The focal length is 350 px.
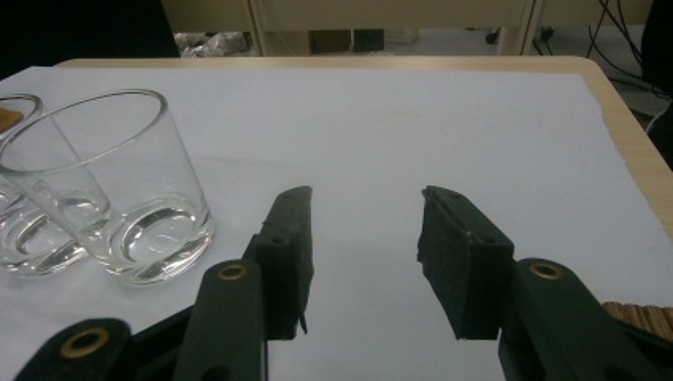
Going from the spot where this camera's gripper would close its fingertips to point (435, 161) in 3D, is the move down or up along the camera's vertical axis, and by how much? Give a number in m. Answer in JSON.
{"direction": "up", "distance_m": 0.028}

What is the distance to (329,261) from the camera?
0.627 ft

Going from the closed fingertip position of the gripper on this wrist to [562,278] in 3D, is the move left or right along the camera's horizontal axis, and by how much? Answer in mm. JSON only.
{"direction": "right", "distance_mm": 34}

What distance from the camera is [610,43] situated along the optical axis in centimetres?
186.8

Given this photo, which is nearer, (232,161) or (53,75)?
(232,161)

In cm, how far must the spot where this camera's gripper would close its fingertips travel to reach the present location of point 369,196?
11.6

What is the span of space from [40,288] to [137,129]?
10.9cm

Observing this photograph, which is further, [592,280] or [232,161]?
[232,161]

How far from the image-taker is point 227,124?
0.316 m

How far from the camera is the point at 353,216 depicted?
0.214 metres

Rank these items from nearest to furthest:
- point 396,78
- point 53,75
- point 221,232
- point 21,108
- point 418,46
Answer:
1. point 221,232
2. point 396,78
3. point 21,108
4. point 53,75
5. point 418,46

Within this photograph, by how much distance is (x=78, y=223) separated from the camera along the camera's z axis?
0.153 meters

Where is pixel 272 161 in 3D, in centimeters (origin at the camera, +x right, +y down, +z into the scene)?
(-4.9, -2.3, 26.6)

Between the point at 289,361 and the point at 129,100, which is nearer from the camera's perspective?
the point at 289,361

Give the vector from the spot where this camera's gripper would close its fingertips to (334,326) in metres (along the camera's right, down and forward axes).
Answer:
(-0.010, 0.057, 0.050)

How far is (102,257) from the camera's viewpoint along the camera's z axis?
17.4cm

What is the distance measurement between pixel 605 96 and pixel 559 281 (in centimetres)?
35.2

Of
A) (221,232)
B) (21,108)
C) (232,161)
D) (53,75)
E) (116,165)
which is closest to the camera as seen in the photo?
(116,165)

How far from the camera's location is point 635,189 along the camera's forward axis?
0.208 metres

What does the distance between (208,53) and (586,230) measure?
2.500 meters

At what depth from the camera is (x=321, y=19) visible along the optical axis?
1574 mm

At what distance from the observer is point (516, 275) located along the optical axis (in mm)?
68

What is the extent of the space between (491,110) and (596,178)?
0.324ft

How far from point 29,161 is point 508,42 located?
1802 mm

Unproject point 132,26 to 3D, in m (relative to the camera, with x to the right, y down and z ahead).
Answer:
(-0.781, -0.633, 1.311)

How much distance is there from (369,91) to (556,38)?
2210 millimetres

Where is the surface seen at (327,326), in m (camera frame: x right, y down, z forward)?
(-0.004, 0.064, 0.163)
